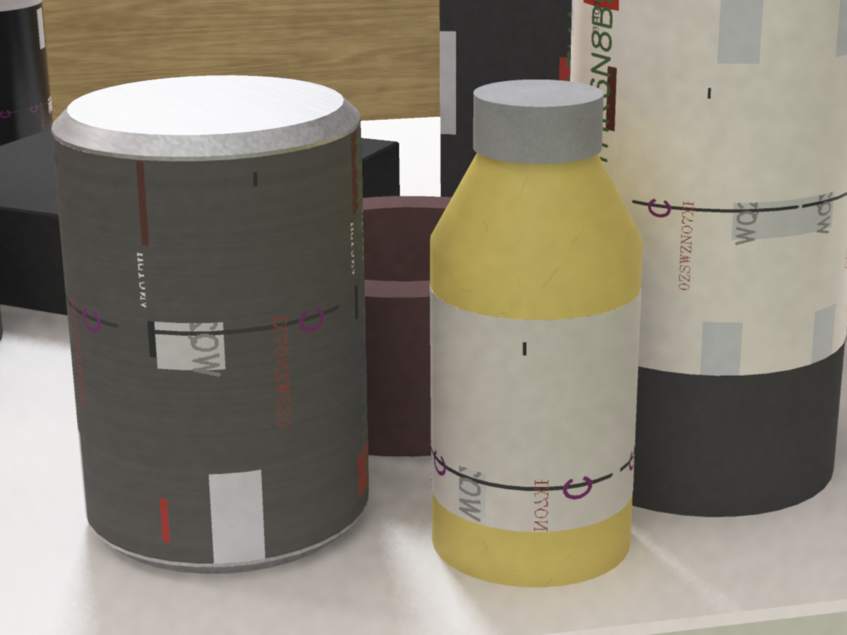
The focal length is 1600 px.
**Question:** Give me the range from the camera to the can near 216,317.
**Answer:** It's 36.5cm away.

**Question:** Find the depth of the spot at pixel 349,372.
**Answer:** Its depth is about 39.2cm.

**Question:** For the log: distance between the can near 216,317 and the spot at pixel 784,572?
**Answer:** Just about 15.1cm.

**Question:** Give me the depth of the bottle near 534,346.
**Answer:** I'd estimate 36.3cm.

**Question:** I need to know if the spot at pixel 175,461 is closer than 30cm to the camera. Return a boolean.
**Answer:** False

